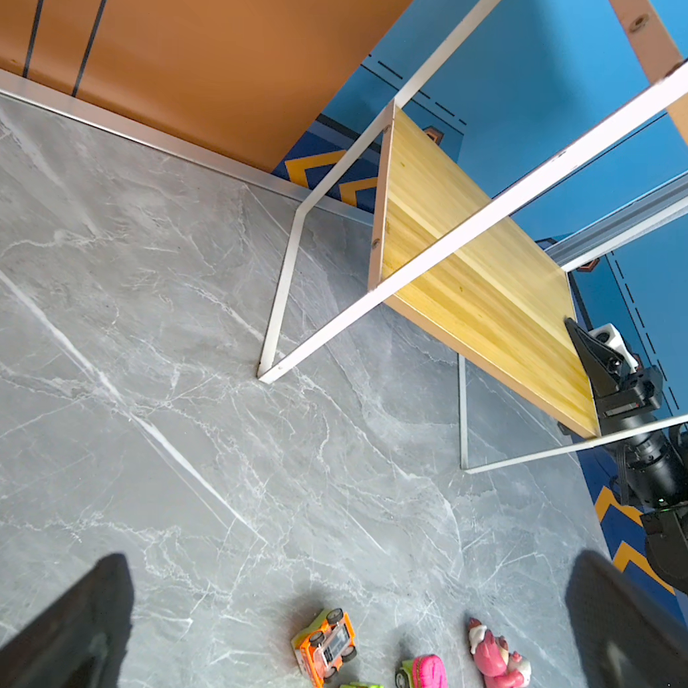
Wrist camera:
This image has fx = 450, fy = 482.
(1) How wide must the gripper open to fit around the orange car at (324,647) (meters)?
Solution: 0.044m, roughly.
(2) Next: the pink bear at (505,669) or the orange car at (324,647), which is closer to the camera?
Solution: the orange car
